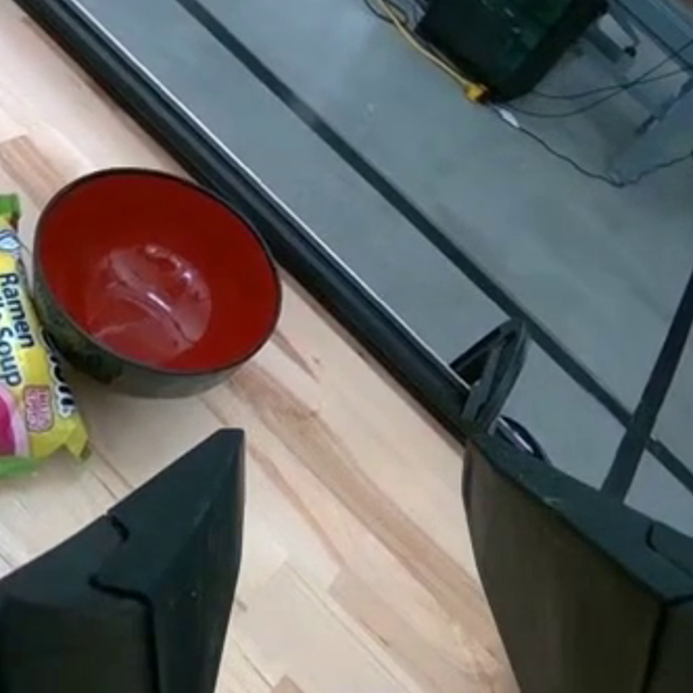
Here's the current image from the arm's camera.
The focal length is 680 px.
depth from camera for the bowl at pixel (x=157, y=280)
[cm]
33.8 centimeters
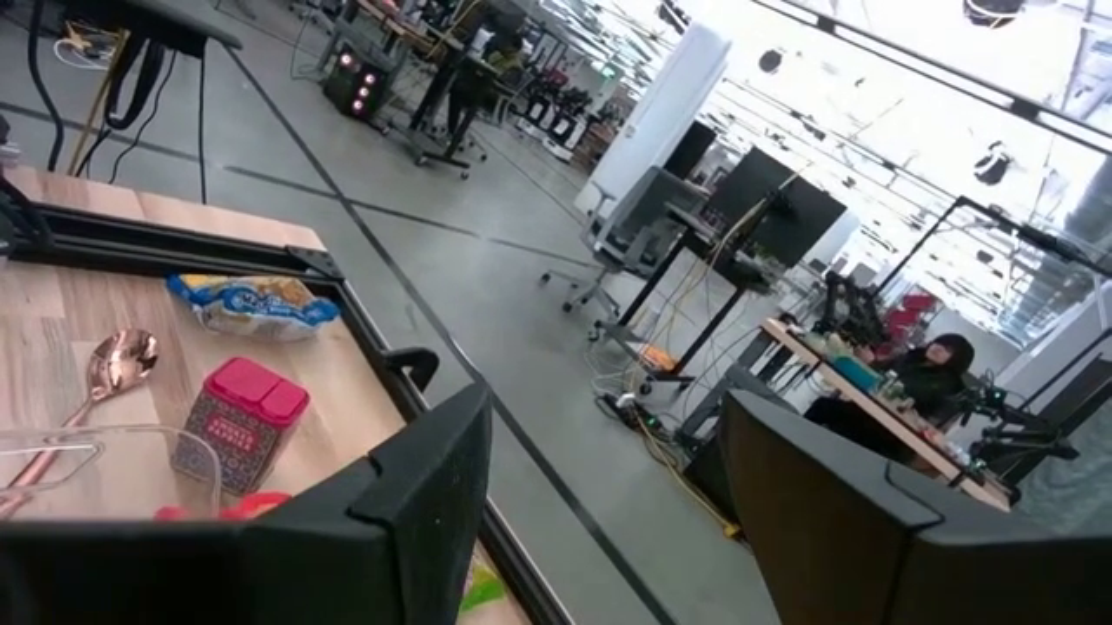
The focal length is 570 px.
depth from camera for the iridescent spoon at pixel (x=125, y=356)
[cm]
44.8 centimeters
